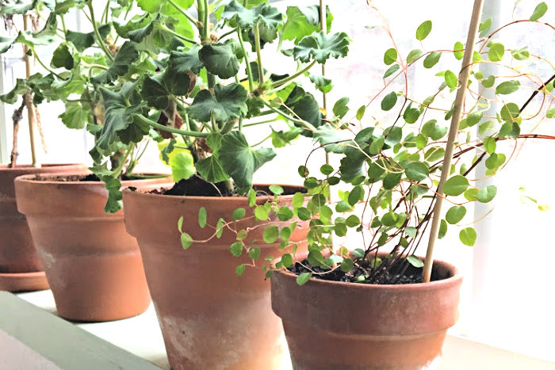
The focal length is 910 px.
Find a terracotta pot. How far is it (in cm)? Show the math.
Position in the image: (85, 248)
Opposite edges: (44, 177), (124, 318)
Apparent size = sqrt((124 - 44)**2 + (318 - 177)**2) = 162 px
True size ~ 16.0 cm
Depth = focal length * true size / apparent size = 910 * 16.0 / 162 = 89.9 cm
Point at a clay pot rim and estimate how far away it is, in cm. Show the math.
Position in the image: (389, 287)
Opposite edges: (273, 272), (461, 279)
Apparent size = sqrt((461 - 273)**2 + (279 - 272)**2) = 188 px
True size ~ 12.5 cm
Depth = focal length * true size / apparent size = 910 * 12.5 / 188 = 60.5 cm
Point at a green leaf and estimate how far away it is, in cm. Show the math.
Position in the image: (116, 116)
Opposite edges: (103, 153), (128, 82)
Apparent size = sqrt((128 - 103)**2 + (153 - 82)**2) = 75 px
True size ~ 5.8 cm
Depth = focal length * true size / apparent size = 910 * 5.8 / 75 = 70.4 cm
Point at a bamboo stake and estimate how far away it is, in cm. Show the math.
Position in the image: (29, 100)
Opposite edges: (24, 14), (34, 166)
Apparent size = sqrt((34 - 24)**2 + (166 - 14)**2) = 152 px
True size ~ 18.0 cm
Depth = focal length * true size / apparent size = 910 * 18.0 / 152 = 107.8 cm
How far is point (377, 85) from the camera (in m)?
0.85
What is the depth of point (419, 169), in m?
0.59
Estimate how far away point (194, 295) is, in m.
0.73
